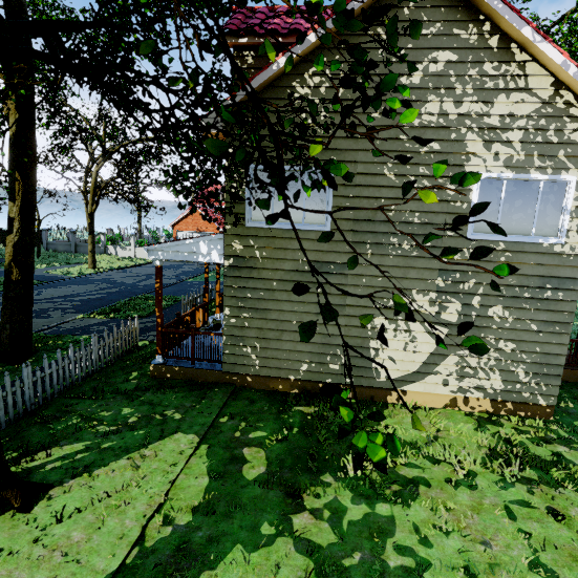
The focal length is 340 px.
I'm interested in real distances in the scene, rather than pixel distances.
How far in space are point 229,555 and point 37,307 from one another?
52.4 ft

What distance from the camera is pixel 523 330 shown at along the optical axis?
7.47 m

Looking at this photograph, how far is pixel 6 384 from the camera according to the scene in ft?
22.4

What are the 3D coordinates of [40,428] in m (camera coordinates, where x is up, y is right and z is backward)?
(-2.76, -4.92, -6.84)

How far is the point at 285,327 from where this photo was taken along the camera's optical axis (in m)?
8.26

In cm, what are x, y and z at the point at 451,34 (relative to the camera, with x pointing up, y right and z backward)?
(515, 329, -663)

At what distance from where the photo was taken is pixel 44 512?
4885 mm

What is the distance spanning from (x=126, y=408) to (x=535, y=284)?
9438mm

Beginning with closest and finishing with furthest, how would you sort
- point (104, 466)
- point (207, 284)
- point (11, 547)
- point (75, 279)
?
point (11, 547) → point (104, 466) → point (207, 284) → point (75, 279)

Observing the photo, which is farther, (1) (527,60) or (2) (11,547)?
(1) (527,60)

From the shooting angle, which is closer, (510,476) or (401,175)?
(510,476)

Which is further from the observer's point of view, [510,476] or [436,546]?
[510,476]

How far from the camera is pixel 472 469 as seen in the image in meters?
6.04

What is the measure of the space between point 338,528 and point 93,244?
28.1 meters

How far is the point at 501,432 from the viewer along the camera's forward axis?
709cm

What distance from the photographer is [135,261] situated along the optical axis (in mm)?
32197

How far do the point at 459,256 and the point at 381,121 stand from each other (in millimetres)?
3419

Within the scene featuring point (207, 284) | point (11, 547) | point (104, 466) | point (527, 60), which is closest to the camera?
point (11, 547)

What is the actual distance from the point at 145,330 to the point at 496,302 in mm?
11631

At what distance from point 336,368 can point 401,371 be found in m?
1.56

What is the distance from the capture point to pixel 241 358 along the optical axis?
858 cm

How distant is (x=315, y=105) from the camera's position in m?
2.45

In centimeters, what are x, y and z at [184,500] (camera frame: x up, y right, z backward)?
(-321, -158, -517)
